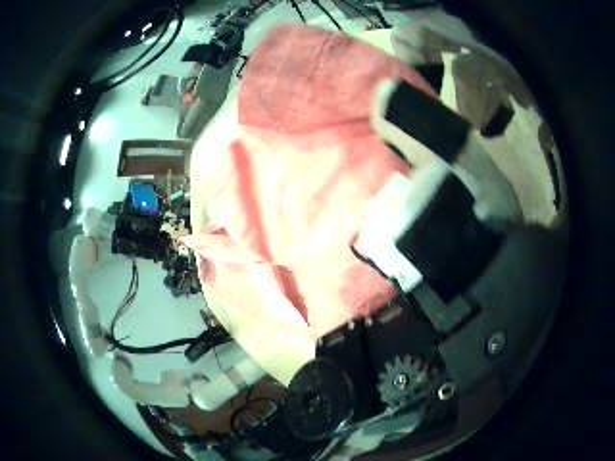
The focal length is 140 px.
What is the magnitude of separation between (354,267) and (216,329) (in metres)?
1.620

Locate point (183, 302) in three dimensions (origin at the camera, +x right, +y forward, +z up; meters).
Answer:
(-1.641, 1.474, -1.050)

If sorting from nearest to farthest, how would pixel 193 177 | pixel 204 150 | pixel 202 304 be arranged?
pixel 204 150 < pixel 193 177 < pixel 202 304

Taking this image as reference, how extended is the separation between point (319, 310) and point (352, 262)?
0.266 ft

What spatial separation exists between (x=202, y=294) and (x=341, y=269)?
2.387 m

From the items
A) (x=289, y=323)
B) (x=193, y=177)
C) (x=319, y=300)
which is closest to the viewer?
(x=319, y=300)

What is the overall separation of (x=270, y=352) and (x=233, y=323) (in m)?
0.192

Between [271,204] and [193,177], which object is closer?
[271,204]

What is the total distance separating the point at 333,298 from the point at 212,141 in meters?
0.467

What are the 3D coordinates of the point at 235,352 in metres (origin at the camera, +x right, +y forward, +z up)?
(-0.781, 1.232, -1.467)

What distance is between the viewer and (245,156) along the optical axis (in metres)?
0.216

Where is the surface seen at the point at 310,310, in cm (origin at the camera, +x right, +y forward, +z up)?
(1.0, 17.2, -10.9)

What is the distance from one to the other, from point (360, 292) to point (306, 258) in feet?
0.228

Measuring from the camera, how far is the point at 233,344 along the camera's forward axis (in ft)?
4.249

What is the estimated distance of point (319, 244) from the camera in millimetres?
150

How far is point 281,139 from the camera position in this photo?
0.165 m

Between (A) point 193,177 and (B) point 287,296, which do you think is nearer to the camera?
(B) point 287,296

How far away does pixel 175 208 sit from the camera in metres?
1.005

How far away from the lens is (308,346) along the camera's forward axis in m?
0.187

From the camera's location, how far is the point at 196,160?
17.14 inches

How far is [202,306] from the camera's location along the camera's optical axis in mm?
1588

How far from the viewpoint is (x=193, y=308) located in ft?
4.889
